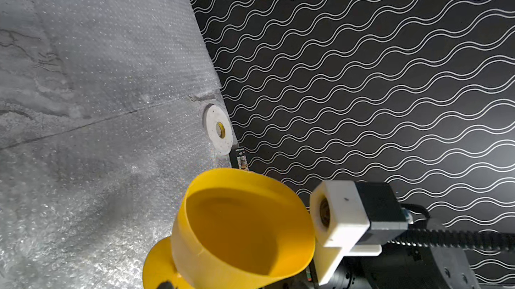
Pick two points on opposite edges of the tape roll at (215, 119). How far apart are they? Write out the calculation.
Actual span ≈ 12.6 cm
Edge pixels: (208, 105), (229, 152)
Span in pixels = √((229 − 208)² + (152 − 105)²) = 51 px
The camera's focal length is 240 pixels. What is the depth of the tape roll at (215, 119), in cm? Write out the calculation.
Depth = focal length × actual span / span in pixels = 240 × 12.6 / 51 = 59.3 cm
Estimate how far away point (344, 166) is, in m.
0.66
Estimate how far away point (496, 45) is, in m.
0.47
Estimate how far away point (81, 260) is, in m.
0.29
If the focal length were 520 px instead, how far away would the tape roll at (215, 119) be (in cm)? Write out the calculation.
Depth = focal length × actual span / span in pixels = 520 × 12.6 / 51 = 128.5 cm
